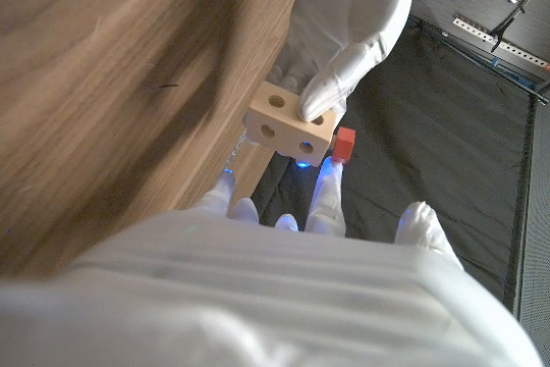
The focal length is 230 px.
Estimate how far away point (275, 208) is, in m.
0.639
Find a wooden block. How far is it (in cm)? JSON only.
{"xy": [298, 138], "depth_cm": 14.3}
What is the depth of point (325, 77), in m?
0.163
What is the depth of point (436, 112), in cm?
82.7
